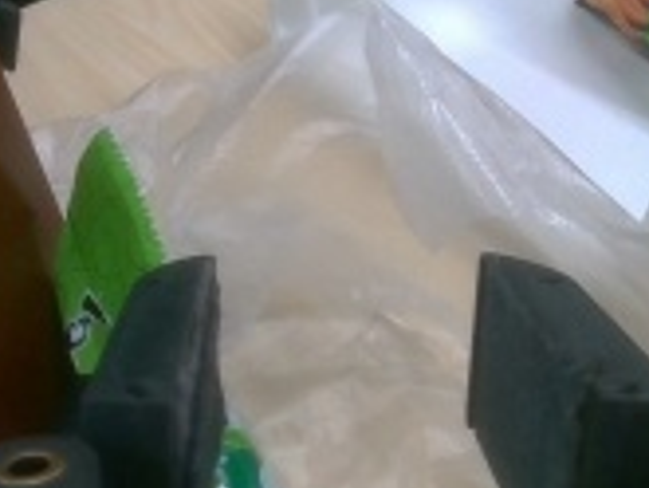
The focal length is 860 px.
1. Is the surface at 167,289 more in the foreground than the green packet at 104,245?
yes
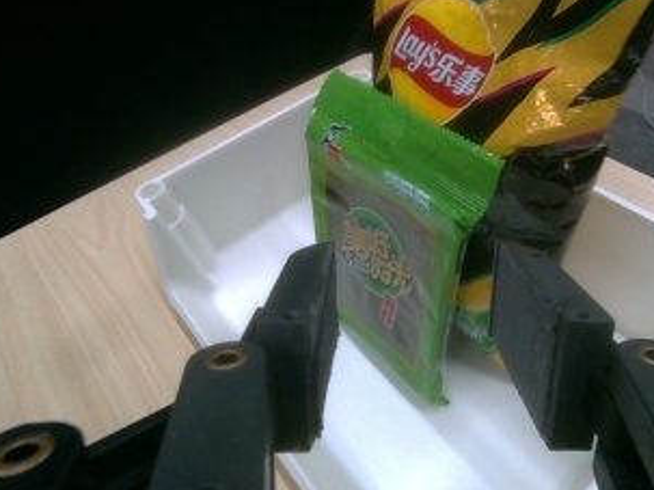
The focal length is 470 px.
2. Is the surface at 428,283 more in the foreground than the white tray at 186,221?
yes
